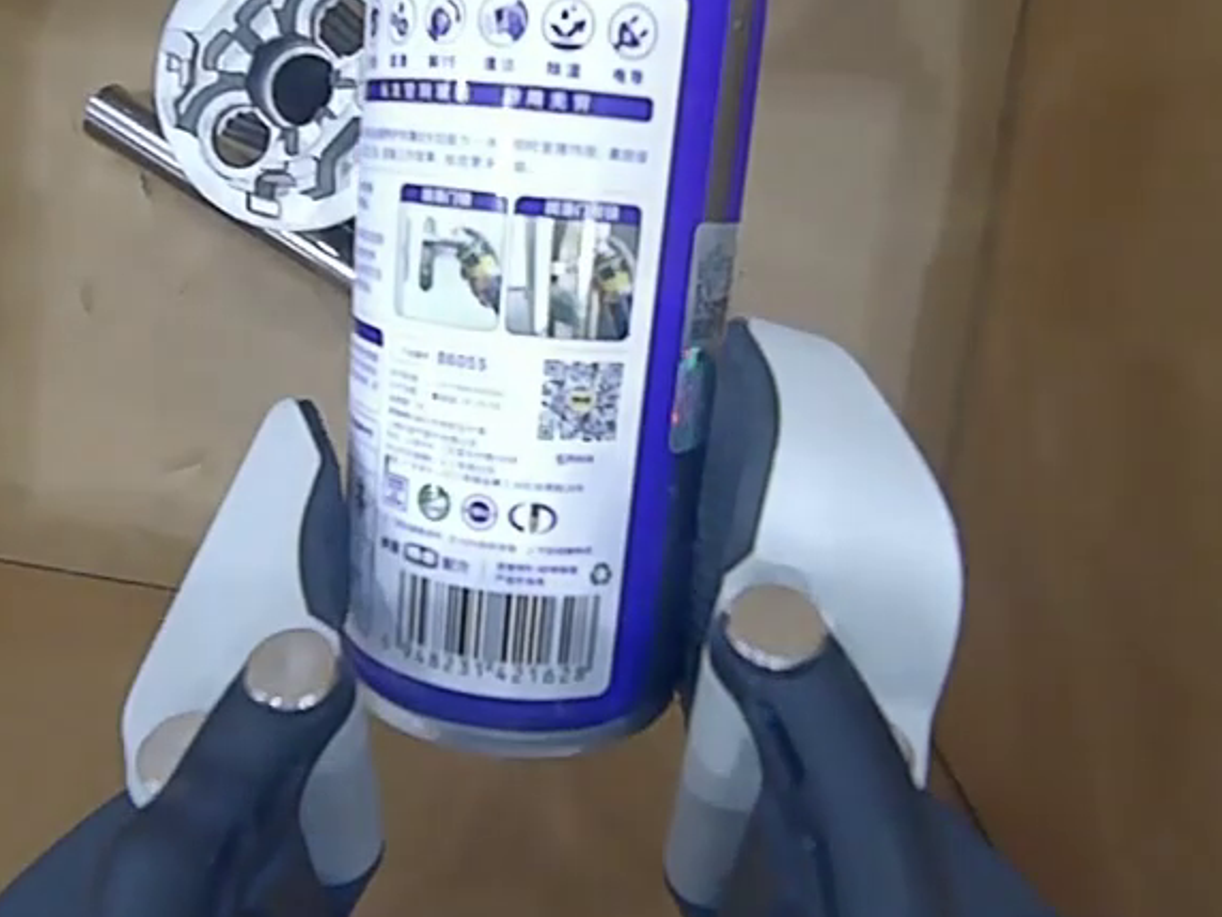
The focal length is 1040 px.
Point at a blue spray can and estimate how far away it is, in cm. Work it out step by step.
Position in the image: (537, 302)
Edges: (356, 190), (737, 225)
Size in the image = √((737 - 356)² + (225 - 190)²) = 383 px
Actual size ≈ 3.9 cm
Distance from the camera = focal length × actual size / size in the image = 1040 × 3.9 / 383 = 10.6 cm
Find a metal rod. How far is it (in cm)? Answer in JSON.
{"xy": [127, 122], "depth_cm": 25.1}
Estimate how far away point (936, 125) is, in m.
0.242
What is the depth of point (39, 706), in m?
0.218
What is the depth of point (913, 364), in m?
0.248
